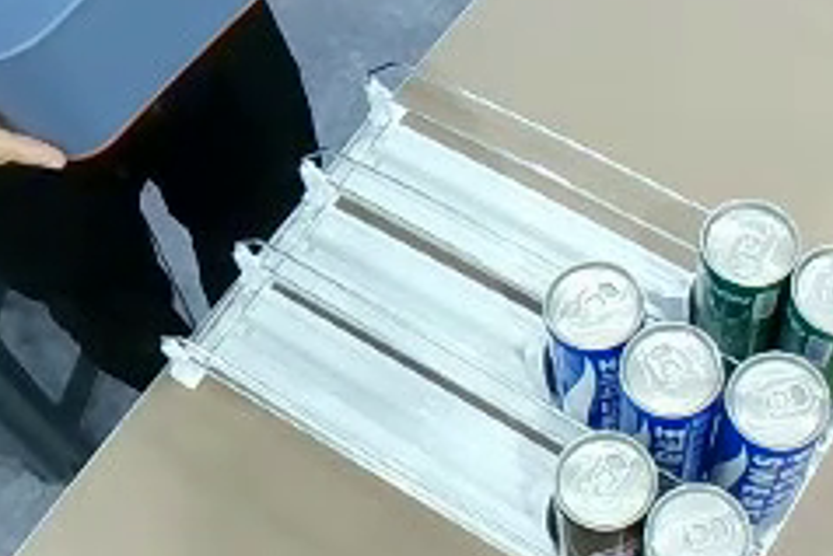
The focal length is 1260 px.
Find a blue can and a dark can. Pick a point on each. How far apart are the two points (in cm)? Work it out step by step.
Blue can: at (670, 368), depth ~ 60.7 cm
Dark can: at (607, 480), depth ~ 61.2 cm
Difference across the image ~ 6.4 cm
Depth difference = 61.2 - 60.7 = 0.5 cm
Distance = sqrt(difference across the image**2 + depth difference**2) = sqrt(6.4**2 + 0.5**2) = 6.4 cm
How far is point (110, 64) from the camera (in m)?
0.571
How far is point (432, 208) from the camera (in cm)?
81.8
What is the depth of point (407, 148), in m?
0.836
